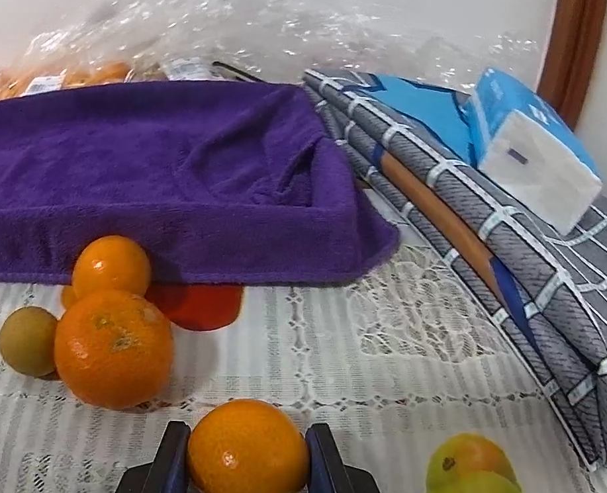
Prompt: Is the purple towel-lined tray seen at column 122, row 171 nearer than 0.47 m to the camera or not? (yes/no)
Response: yes

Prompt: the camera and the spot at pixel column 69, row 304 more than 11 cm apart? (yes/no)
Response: yes

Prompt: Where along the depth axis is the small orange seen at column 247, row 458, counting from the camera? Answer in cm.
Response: 9 cm

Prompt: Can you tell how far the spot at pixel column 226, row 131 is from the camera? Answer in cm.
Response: 27 cm

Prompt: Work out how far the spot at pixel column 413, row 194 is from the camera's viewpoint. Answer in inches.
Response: 9 in

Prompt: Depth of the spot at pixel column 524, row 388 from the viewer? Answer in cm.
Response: 16 cm

